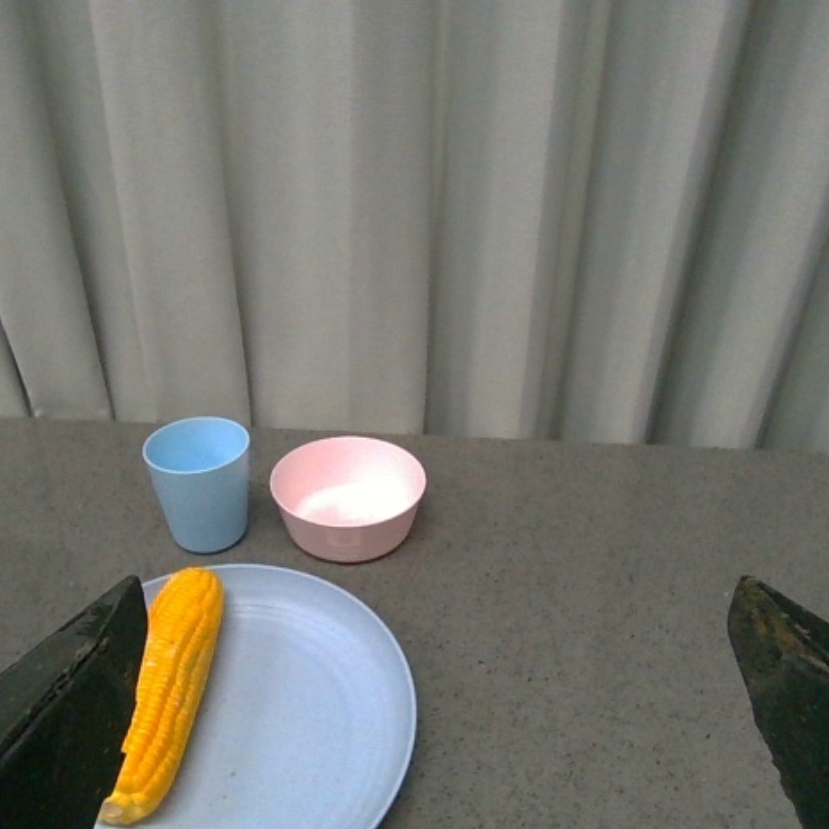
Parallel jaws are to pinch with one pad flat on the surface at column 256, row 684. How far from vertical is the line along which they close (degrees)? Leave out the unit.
1
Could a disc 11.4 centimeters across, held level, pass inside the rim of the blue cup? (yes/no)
no
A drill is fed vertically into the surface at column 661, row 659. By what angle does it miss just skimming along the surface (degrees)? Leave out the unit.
90
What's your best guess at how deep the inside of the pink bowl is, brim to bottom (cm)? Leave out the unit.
4.3
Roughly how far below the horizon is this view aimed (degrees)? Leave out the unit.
29
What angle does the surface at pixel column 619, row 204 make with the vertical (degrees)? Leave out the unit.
2
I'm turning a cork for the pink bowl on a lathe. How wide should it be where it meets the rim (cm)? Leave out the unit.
11.2
